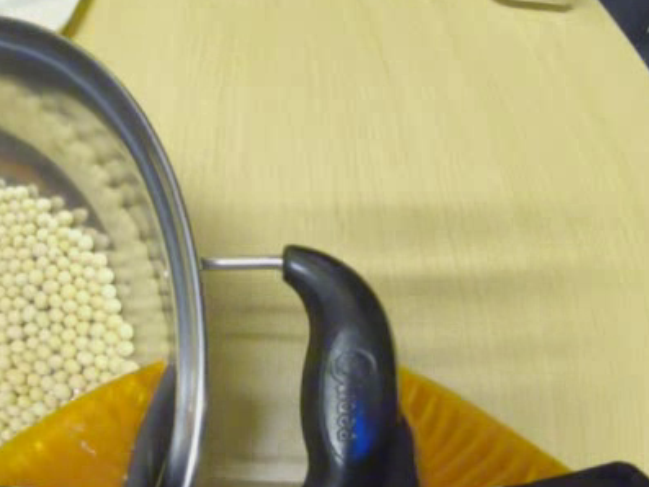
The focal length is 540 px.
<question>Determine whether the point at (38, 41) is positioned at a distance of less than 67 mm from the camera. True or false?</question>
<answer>false</answer>
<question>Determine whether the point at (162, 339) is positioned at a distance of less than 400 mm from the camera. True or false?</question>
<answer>true</answer>
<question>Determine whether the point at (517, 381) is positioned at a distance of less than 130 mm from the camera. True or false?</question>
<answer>false</answer>
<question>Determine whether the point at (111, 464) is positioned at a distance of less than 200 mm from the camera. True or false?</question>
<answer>true</answer>
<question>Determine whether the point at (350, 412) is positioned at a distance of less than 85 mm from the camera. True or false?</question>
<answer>false</answer>
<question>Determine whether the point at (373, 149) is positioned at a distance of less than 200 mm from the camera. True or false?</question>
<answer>false</answer>
